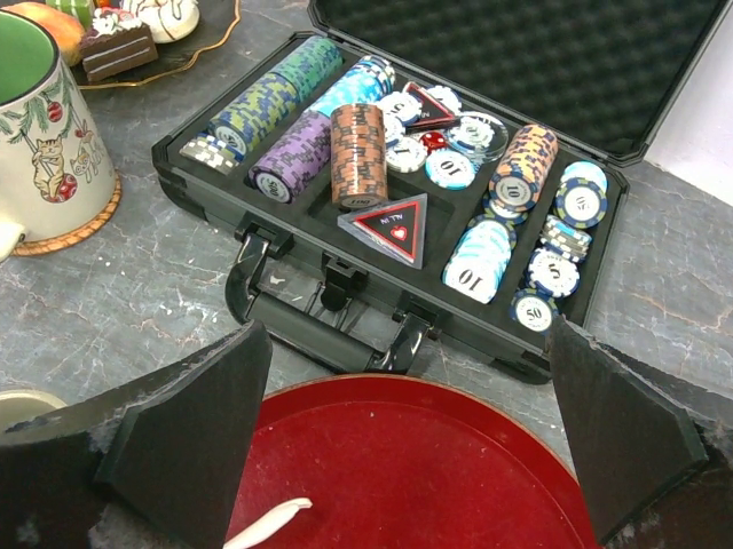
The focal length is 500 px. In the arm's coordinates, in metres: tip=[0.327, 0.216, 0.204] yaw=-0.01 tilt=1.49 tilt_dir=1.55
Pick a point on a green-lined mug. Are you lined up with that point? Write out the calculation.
Green-lined mug: at (22, 174)
Spot straight below the gripper: (352, 476)
Gap right in the picture ~ -0.216 m
Gap up in the picture ~ 0.148 m
Picture right, in the arm's axes = (cos(yaw), sin(yaw)) = (cos(-0.01), sin(-0.01)) = (1.000, -0.010)
Picture up, in the arm's axes = (-sin(yaw), cos(yaw)) = (0.010, 1.000)
Move = gap right * picture right + gap up * picture up = -0.216 * (1.000, -0.010) + 0.148 * (0.010, 1.000) = (-0.215, 0.150) m
New position = tip + move = (0.327, 0.216) + (-0.215, 0.150) = (0.112, 0.366) m
Distance to move = sqrt((-0.215)**2 + 0.150**2) = 0.262 m
Lined up (within 0.02 m)? 0.262 >= 0.02, so no
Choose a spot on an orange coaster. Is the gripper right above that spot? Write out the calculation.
Orange coaster: at (42, 246)
Spot straight below the gripper: (352, 476)
Gap right in the picture ~ -0.227 m
Gap up in the picture ~ 0.141 m
Picture right, in the arm's axes = (cos(yaw), sin(yaw)) = (cos(-0.01), sin(-0.01)) = (1.000, -0.010)
Picture up, in the arm's axes = (-sin(yaw), cos(yaw)) = (0.010, 1.000)
Move = gap right * picture right + gap up * picture up = -0.227 * (1.000, -0.010) + 0.141 * (0.010, 1.000) = (-0.226, 0.143) m
New position = tip + move = (0.327, 0.216) + (-0.226, 0.143) = (0.101, 0.359) m
Distance to move = sqrt((-0.226)**2 + 0.143**2) = 0.267 m
Lined up (within 0.02 m)? 0.267 >= 0.02, so no
